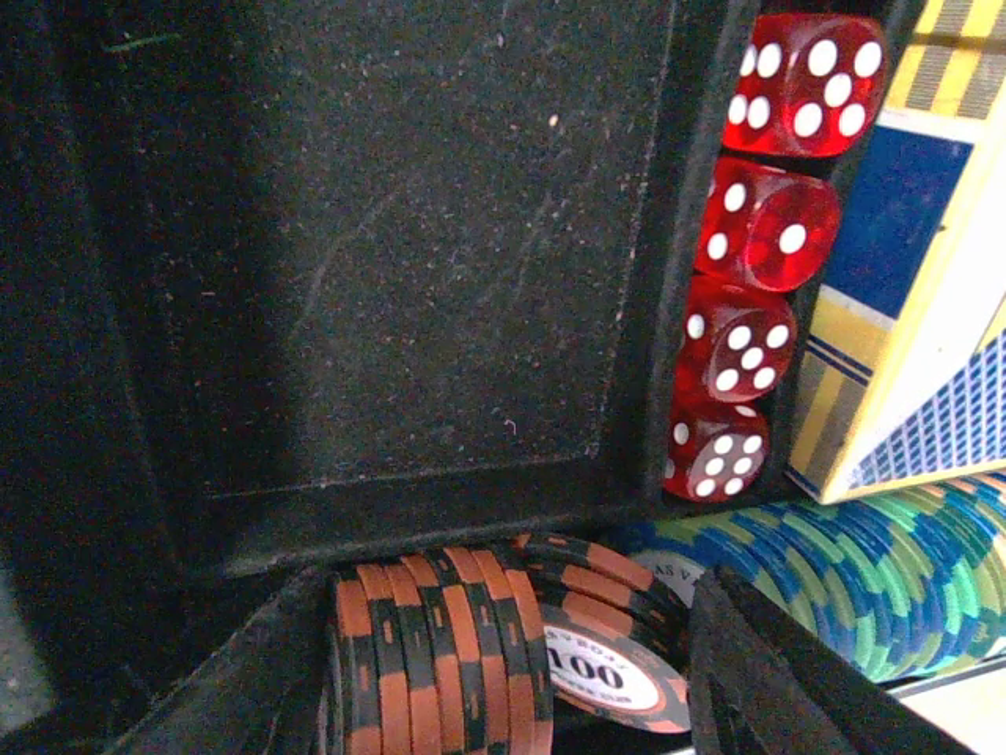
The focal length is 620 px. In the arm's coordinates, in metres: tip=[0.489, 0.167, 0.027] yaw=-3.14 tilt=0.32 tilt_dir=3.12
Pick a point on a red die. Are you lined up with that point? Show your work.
Red die: pixel (808, 95)
Spot straight below the gripper: (512, 584)
Offset right in the picture ≈ 0.045 m
Offset up in the picture ≈ 0.067 m
Picture right, in the arm's axes = (cos(yaw), sin(yaw)) = (cos(-3.14), sin(-3.14)) = (-1.000, -0.002)
Picture up, in the arm's axes = (-sin(yaw), cos(yaw)) = (0.002, -1.000)
Move = offset right × picture right + offset up × picture up = 0.045 × (-1.000, -0.002) + 0.067 × (0.002, -1.000) = (-0.045, -0.067) m
Goal = tip + move = (0.489, 0.167) + (-0.045, -0.067) = (0.444, 0.100) m
Distance to move = √((-0.045)² + (-0.067)²) = 0.081 m
Lined up (within 0.02 m)? 0.081 ≥ 0.02, so no
